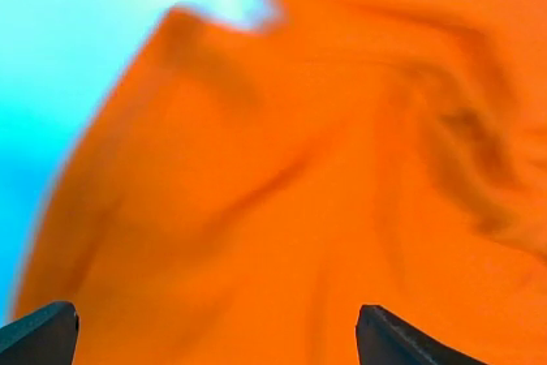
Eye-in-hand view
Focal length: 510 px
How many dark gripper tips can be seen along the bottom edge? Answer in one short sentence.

There are two dark gripper tips.

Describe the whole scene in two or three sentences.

A wrinkled piece of bright orange fabric fills most of the view, and the picture is blurry. A light blue surface shows at the left and along part of the top. Dark parts of the gripper stick in at the bottom edge.

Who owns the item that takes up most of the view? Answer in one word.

Unknown

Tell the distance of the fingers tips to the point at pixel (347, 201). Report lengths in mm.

Estimated at 185mm.

